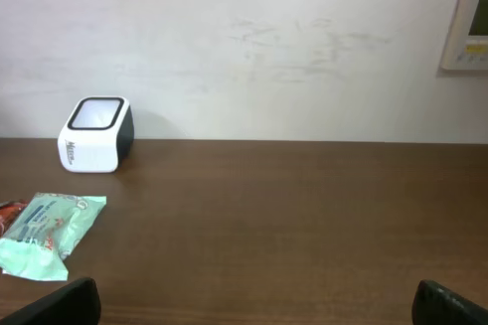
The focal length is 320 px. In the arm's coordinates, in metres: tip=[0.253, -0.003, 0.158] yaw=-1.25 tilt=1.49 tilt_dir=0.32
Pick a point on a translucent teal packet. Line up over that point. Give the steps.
Translucent teal packet: at (40, 240)
Where the gripper would land: below the image
Gap right in the image ≈ -0.208 m
Gap up in the image ≈ 0.172 m
Image right, in the arm's axes = (cos(yaw), sin(yaw)) = (cos(-1.25), sin(-1.25)) = (0.315, -0.949)
Image up, in the arm's axes = (-sin(yaw), cos(yaw)) = (0.949, 0.315)
Move = gap right × image right + gap up × image up = -0.208 × (0.315, -0.949) + 0.172 × (0.949, 0.315) = (0.098, 0.252) m
New position = tip + move = (0.253, -0.003) + (0.098, 0.252) = (0.351, 0.249) m
Distance to move = √(0.098² + 0.252²) = 0.270 m
Lined up before moving (within 0.02 m)? 0.270 ≥ 0.02, so no
